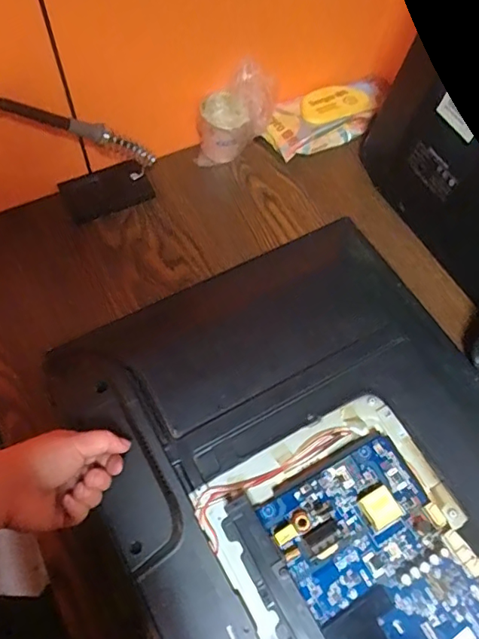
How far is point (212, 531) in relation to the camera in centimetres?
45.3

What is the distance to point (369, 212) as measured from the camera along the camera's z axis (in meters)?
0.648

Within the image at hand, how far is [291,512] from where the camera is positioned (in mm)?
453

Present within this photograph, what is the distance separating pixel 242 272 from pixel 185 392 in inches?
6.31

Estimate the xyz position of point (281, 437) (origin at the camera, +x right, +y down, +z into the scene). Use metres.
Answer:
(0.041, 0.115, 0.496)

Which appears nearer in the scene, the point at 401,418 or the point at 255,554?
the point at 255,554

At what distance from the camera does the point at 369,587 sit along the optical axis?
16.94 inches

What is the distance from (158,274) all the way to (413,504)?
0.357m

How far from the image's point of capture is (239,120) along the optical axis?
592 millimetres

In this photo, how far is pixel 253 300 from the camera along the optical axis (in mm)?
558

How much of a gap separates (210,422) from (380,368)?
18.4cm

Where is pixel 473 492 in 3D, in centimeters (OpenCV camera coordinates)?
(22.3, 16.5, 48.3)

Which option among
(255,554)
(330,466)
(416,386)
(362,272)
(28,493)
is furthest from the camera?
(362,272)

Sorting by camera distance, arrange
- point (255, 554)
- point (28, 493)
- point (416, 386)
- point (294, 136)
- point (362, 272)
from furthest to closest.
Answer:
point (294, 136) > point (362, 272) > point (416, 386) > point (255, 554) > point (28, 493)

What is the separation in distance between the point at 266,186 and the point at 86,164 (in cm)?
22.0

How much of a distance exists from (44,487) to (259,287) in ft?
0.980

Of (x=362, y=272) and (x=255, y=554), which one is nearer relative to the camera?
(x=255, y=554)

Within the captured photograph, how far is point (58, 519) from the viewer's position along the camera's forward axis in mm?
397

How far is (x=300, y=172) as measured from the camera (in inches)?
25.95

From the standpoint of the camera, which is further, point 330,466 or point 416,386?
point 416,386

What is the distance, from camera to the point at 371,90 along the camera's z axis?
0.684m

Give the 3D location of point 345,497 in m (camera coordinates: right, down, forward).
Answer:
(0.096, 0.162, 0.462)

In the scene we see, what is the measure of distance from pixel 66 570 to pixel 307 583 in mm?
204
